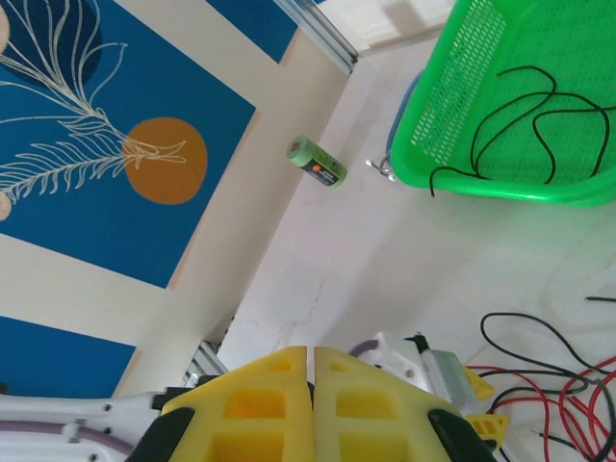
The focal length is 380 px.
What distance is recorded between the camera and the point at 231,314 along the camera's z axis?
2.759 ft

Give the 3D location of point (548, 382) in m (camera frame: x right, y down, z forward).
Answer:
(0.227, 0.142, 0.351)

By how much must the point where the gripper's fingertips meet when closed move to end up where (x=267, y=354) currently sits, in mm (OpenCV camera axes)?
(-69, 179, 557)

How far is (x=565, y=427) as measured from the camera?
326 millimetres

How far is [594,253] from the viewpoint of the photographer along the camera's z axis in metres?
0.37

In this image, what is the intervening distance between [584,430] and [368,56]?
29.35 inches

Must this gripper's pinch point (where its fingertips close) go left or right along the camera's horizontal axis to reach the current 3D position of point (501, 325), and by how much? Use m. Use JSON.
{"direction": "right", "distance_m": 0.207}

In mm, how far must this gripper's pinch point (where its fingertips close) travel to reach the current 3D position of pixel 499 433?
281

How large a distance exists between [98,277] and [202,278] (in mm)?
194

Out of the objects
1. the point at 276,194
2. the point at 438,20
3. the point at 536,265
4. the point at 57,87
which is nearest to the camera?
the point at 536,265

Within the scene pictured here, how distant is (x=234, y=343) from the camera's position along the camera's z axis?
2.397 feet

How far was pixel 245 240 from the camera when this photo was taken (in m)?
0.83

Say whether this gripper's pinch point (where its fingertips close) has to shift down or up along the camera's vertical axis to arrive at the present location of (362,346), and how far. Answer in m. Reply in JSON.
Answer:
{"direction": "down", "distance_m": 0.050}

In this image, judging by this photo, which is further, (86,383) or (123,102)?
(86,383)

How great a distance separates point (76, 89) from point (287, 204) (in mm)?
455

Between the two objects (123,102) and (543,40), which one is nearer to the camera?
(543,40)

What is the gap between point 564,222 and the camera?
397 mm

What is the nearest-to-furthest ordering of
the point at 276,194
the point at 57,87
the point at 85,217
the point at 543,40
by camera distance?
1. the point at 543,40
2. the point at 57,87
3. the point at 85,217
4. the point at 276,194

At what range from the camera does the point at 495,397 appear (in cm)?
37.7

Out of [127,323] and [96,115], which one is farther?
[127,323]

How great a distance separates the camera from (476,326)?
1.373 ft

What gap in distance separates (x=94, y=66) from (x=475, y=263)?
2.133ft

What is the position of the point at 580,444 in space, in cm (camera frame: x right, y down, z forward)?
(23.3, 18.1, 31.8)

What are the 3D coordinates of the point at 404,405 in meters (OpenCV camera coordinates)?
(0.017, 0.030, 0.065)

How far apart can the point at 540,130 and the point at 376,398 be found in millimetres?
491

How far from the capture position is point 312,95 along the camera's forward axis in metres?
0.86

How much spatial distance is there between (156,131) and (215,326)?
42.0cm
